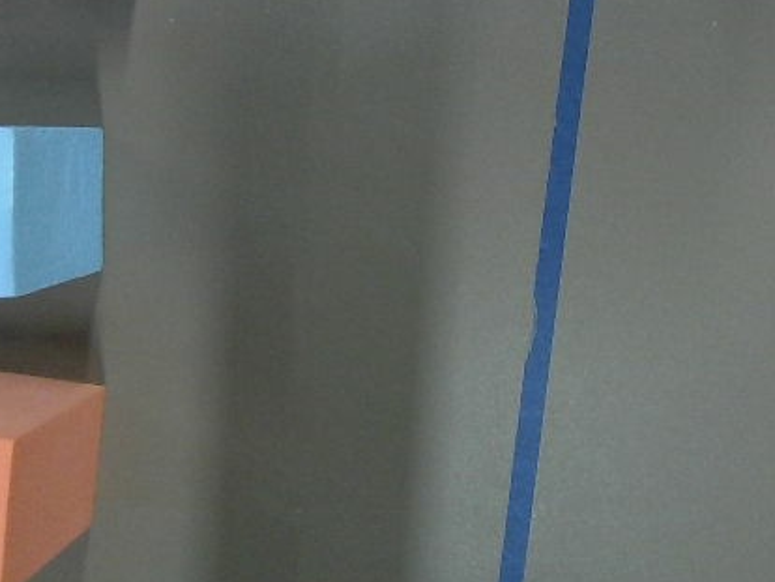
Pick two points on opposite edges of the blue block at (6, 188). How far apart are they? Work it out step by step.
True span ≈ 5.9 cm
Endpoints: (6, 128), (6, 296)
Span in the image = 296 − 128 = 168 px
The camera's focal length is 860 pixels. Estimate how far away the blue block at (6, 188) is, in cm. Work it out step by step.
Distance from the camera = focal length × true span ÷ span in the image = 860 × 5.9 ÷ 168 = 30.2 cm
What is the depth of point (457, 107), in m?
0.352
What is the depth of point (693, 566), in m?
0.356
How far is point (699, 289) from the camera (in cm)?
35.1
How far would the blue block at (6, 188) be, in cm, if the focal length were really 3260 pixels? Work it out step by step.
Distance from the camera = focal length × true span ÷ span in the image = 3260 × 5.9 ÷ 168 = 114.5 cm
